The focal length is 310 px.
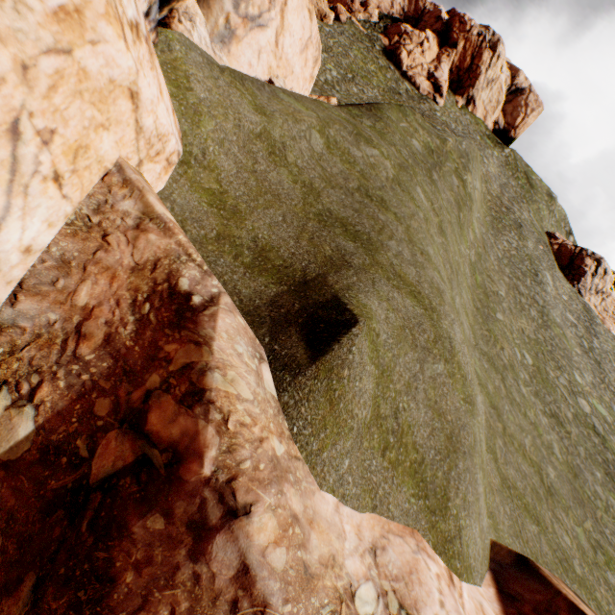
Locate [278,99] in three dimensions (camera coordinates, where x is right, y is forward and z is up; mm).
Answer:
(-1220, 12805, 8663)

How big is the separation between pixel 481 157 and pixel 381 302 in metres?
49.8

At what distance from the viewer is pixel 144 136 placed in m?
6.51

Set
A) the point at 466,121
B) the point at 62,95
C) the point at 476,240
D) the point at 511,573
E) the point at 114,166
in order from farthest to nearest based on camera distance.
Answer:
the point at 466,121 → the point at 476,240 → the point at 511,573 → the point at 114,166 → the point at 62,95

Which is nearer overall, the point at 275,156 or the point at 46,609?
the point at 46,609

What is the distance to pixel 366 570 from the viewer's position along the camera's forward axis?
5070 mm

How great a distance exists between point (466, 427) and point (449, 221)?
1452 cm

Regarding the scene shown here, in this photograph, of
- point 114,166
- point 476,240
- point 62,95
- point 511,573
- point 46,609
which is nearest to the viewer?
point 46,609

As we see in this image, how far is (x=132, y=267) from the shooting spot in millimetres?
5551

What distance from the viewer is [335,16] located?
45.6 m

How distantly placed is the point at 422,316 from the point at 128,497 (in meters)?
8.41

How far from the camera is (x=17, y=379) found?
4461 mm

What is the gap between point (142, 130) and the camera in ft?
20.9

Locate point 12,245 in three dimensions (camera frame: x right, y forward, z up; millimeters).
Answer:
(-4273, 4461, 899)

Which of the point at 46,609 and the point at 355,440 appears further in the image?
the point at 355,440

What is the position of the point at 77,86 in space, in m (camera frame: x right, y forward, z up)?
(-3.40, 4.54, 3.27)

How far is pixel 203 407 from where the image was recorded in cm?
425

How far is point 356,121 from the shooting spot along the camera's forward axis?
18.2 metres

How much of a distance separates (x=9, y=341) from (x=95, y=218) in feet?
7.94

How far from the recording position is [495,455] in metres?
12.5

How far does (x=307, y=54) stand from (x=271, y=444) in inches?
850

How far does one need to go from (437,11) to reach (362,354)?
7174 cm

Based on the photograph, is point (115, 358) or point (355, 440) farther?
point (355, 440)
